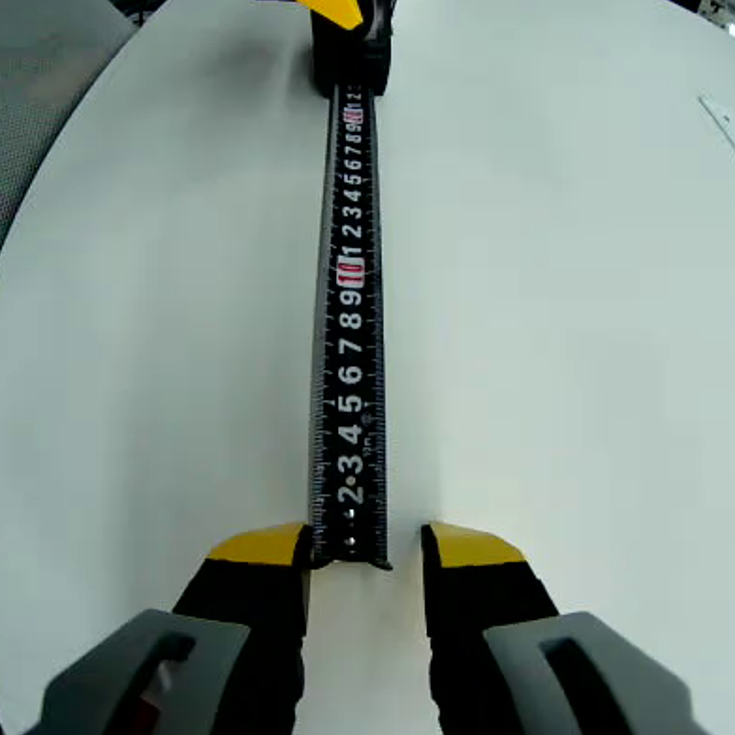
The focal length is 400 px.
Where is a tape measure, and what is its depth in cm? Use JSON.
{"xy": [348, 480], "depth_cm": 11.8}
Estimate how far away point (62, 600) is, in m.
0.118
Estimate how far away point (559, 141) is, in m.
0.188
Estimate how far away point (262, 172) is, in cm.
18.9
